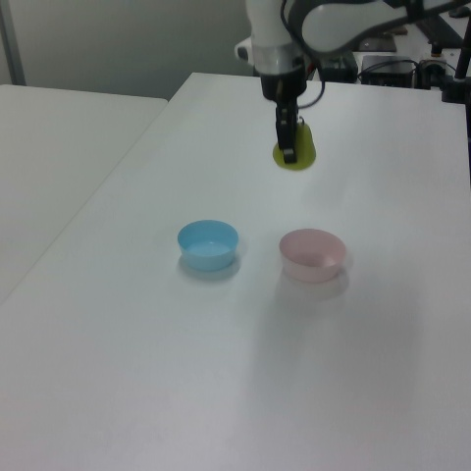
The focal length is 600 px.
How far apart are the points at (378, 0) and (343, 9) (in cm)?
4.3
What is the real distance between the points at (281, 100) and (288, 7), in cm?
15.6
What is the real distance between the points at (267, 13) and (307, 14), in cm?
10.6
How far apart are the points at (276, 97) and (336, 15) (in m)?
0.22
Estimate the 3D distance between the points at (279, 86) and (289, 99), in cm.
3.0
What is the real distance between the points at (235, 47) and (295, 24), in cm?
20.8
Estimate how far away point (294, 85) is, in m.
0.98
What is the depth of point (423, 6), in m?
0.78
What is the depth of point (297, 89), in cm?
98.9
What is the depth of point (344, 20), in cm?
79.5
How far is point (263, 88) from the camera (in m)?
1.01
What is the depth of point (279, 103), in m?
1.00
